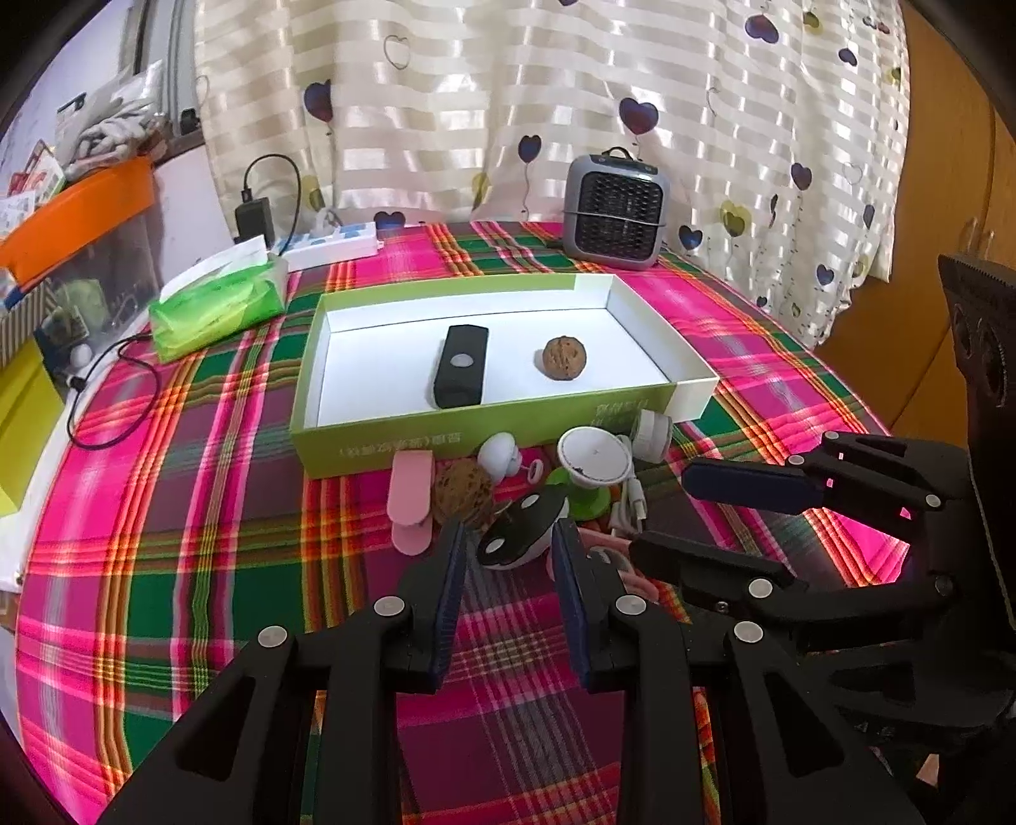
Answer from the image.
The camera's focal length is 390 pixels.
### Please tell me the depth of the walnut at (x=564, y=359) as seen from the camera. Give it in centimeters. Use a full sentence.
Seen from the camera, the walnut at (x=564, y=359) lies at a depth of 24.1 cm.

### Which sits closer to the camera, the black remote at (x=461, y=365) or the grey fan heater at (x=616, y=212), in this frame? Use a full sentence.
When the black remote at (x=461, y=365) and the grey fan heater at (x=616, y=212) are compared by distance to the camera, the closer is the black remote.

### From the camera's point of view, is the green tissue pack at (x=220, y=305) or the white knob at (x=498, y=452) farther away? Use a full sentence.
Depth comparison of the white knob at (x=498, y=452) and the green tissue pack at (x=220, y=305): the farther is the green tissue pack.

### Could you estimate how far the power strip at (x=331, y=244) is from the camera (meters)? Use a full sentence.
Relative to the camera, the power strip at (x=331, y=244) sits at a depth of 0.383 m.

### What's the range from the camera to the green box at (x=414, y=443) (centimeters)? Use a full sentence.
The green box at (x=414, y=443) is at a depth of 18.5 cm.

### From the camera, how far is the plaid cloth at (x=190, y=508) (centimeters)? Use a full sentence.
The plaid cloth at (x=190, y=508) sits 16.2 cm from the camera.

